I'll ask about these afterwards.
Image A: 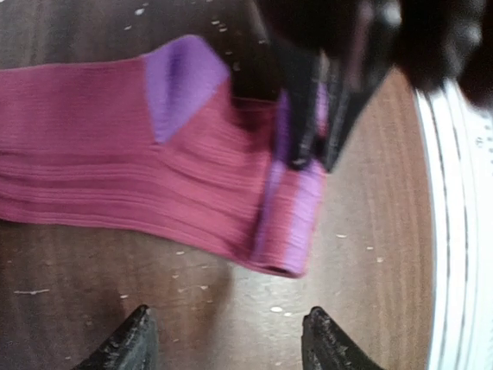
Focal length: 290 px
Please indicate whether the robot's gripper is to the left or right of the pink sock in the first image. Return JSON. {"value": "right"}
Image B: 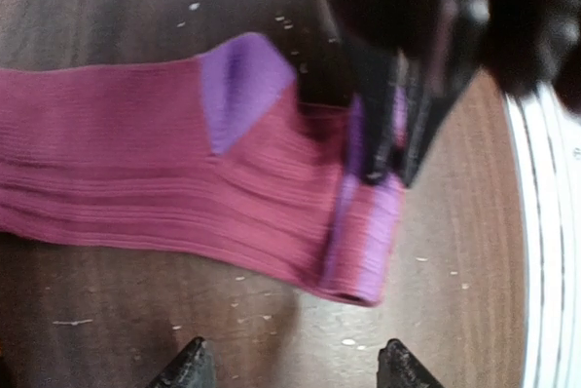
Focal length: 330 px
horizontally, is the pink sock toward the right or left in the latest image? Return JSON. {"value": "left"}
